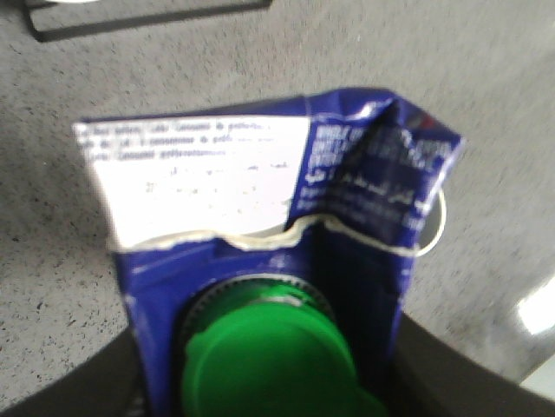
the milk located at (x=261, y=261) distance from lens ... 8.3cm
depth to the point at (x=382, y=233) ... 7.6cm
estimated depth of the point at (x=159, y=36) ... 39.9cm
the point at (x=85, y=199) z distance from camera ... 33.6cm
